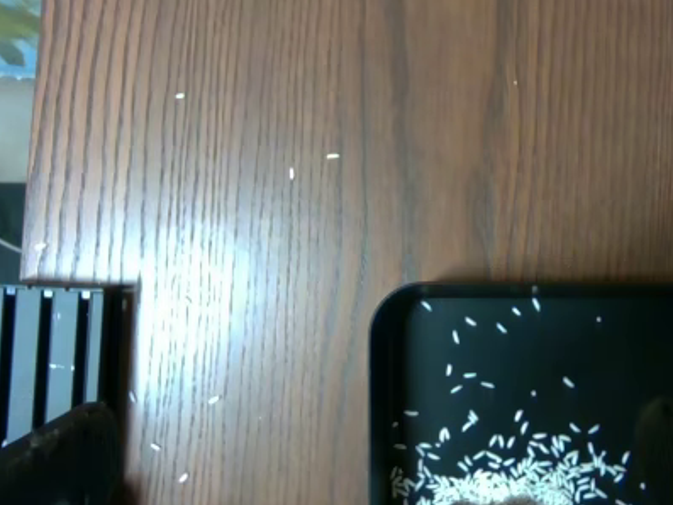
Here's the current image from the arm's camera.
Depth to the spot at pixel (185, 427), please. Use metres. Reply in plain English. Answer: Depth: 0.306 m.
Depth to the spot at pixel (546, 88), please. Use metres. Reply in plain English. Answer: Depth: 0.285 m.
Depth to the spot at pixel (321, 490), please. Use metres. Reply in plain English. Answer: Depth: 0.298 m.
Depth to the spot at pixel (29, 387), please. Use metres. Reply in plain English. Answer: Depth: 0.297 m.
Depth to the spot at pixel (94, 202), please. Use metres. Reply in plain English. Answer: Depth: 0.313 m.
